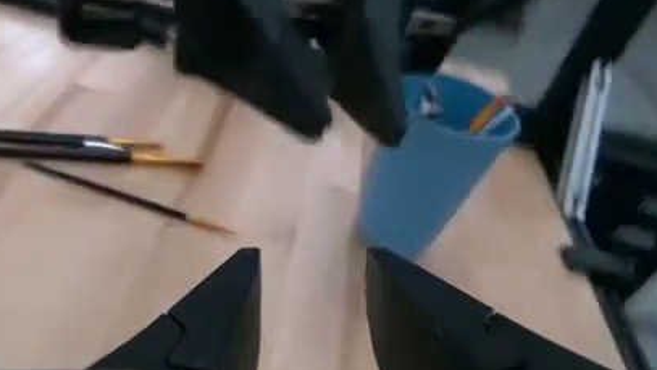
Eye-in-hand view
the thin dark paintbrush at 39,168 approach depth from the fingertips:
27.1 centimetres
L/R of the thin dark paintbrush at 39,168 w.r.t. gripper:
left
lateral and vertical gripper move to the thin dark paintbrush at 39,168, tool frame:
left by 18.1 centimetres, down by 6.6 centimetres
